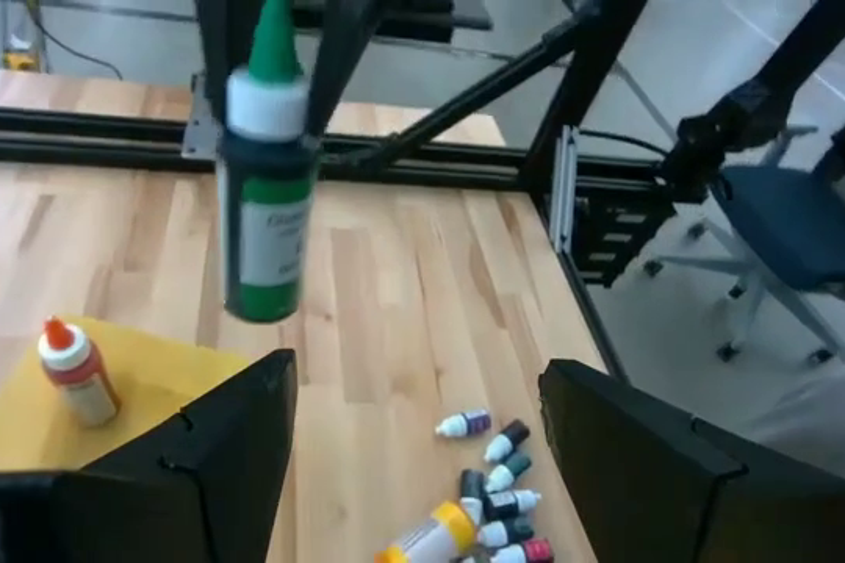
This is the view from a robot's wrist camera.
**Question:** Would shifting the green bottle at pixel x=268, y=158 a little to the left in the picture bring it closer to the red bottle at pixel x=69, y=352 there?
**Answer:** Yes

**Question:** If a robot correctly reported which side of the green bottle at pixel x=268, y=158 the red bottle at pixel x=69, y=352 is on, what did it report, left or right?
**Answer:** Left

